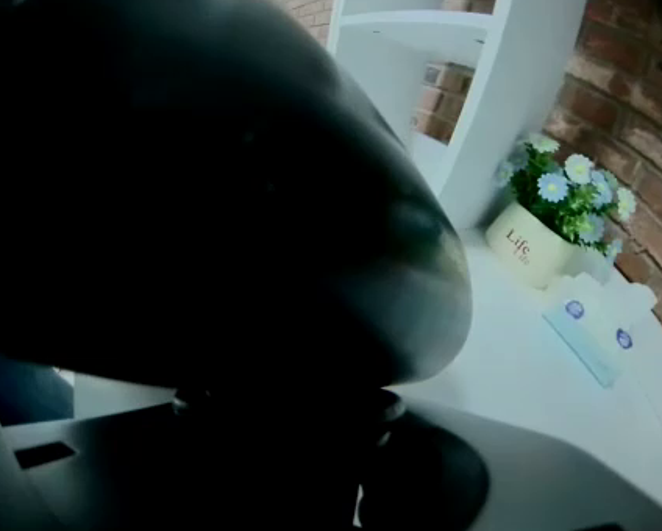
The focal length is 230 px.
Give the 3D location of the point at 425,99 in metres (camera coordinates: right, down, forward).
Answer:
(0.242, -0.420, 0.510)

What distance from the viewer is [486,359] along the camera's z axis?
0.187 metres

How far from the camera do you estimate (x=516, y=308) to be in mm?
239

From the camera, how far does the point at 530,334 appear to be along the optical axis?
0.215m

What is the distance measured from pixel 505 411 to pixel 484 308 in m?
0.110

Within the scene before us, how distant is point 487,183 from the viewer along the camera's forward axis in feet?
0.942

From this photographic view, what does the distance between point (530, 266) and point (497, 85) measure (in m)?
0.227

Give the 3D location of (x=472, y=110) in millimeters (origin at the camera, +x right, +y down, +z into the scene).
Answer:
(137, -149, 187)

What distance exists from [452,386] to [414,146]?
506 mm

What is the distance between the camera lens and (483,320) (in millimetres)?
219

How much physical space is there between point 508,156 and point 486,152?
70 mm

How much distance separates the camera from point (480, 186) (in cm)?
28.1

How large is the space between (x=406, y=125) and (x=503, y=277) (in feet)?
1.309

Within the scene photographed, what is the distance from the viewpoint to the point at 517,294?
25.8 centimetres

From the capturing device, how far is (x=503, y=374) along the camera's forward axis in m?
0.179

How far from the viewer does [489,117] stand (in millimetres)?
198

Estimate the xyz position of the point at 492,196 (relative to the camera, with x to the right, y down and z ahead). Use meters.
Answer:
(0.251, -0.108, 0.323)
